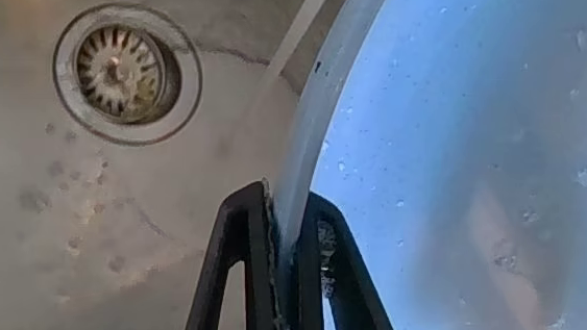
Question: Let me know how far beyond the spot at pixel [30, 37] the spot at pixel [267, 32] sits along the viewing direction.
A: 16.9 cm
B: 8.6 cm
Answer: B

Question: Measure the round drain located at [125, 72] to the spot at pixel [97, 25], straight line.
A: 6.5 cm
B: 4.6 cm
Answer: B

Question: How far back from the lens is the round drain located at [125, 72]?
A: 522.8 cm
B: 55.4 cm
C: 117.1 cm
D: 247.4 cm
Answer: B

